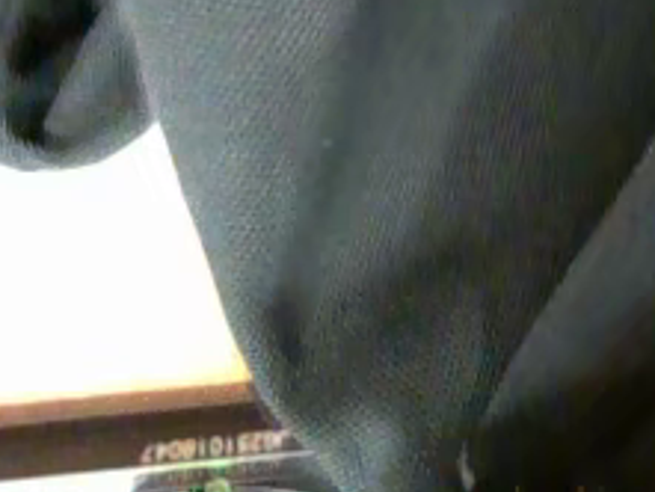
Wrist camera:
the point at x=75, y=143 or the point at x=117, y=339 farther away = the point at x=117, y=339
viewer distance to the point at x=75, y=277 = 0.277 m
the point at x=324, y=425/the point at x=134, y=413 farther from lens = the point at x=134, y=413
